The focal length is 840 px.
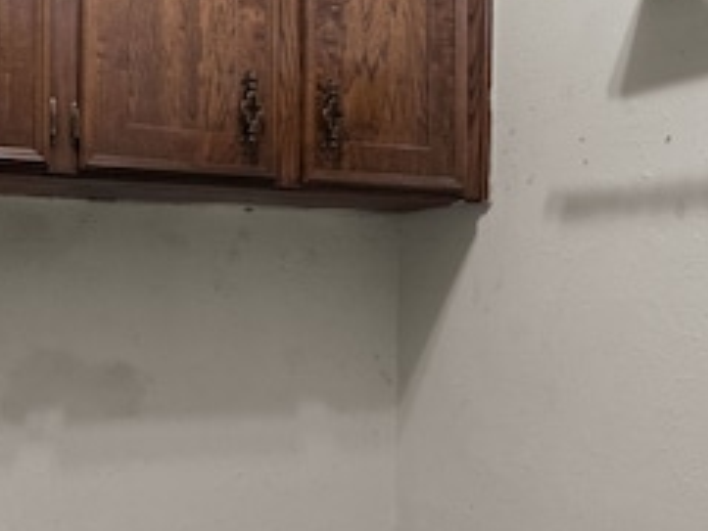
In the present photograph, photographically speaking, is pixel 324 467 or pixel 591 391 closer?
pixel 591 391

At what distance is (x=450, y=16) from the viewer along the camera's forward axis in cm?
162

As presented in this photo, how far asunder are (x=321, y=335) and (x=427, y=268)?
0.28 meters

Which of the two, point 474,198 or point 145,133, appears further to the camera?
point 474,198

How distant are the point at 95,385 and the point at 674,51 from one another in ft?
3.86

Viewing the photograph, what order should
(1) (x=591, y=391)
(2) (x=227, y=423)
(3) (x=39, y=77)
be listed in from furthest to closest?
1. (2) (x=227, y=423)
2. (1) (x=591, y=391)
3. (3) (x=39, y=77)

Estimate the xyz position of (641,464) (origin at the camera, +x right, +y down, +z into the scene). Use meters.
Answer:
(0.43, 0.31, 1.35)

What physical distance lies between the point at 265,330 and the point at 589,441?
708 mm

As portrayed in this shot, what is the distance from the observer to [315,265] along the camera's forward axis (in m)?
1.88

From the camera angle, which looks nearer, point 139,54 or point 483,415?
point 139,54

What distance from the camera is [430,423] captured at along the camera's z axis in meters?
1.84

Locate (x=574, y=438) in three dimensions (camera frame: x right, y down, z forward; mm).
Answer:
(365, 297, 1476)

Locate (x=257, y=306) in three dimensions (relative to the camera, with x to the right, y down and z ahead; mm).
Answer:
(-218, 92, 1814)

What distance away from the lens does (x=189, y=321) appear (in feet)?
5.71

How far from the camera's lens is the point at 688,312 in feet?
4.24

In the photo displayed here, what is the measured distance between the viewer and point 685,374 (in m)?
1.30

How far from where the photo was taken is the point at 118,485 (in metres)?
1.65

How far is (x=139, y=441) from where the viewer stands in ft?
5.50

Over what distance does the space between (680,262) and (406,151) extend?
504 millimetres

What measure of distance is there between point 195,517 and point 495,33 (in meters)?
1.15

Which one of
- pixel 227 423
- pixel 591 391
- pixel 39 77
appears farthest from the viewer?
pixel 227 423

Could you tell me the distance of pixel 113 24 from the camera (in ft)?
4.22

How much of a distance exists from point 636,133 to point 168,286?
0.92m
